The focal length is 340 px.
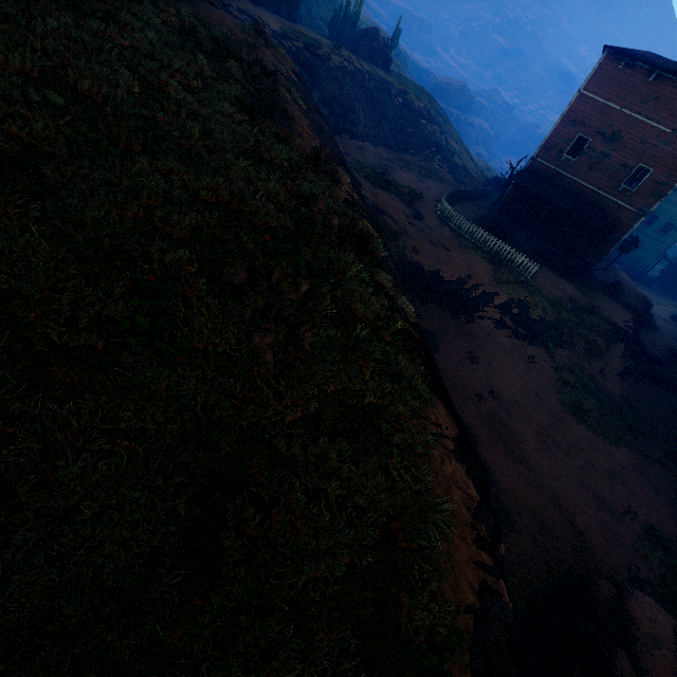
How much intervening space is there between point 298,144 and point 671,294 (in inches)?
2358

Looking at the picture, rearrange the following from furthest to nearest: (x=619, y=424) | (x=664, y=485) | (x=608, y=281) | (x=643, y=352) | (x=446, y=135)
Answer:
(x=446, y=135) → (x=608, y=281) → (x=643, y=352) → (x=619, y=424) → (x=664, y=485)

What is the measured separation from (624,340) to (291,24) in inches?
1446

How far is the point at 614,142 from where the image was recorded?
2100 centimetres

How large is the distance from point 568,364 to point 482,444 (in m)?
10.4

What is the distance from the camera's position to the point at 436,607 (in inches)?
126

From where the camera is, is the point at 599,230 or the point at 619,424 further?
the point at 599,230

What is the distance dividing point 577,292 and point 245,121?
22864mm

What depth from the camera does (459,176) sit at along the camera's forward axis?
125ft

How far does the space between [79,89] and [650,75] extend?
92.4 ft

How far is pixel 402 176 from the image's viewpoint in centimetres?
2888

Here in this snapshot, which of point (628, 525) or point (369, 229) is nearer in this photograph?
point (369, 229)

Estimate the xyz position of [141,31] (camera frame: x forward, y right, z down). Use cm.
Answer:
(715, -417, -649)

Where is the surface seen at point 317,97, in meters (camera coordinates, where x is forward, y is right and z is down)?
(28.73, -1.75, -20.43)

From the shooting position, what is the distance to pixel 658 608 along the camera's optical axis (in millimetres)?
8086

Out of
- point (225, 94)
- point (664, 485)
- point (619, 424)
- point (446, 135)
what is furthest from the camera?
point (446, 135)

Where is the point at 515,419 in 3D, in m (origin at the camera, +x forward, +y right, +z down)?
(13.71, 7.18, 3.28)

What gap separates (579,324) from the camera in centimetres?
2031

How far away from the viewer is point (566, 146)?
2230 cm

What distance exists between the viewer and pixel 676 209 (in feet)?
132

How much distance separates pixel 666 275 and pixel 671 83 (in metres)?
40.4

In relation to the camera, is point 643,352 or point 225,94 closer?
point 225,94

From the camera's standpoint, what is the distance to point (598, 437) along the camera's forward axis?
49.0ft
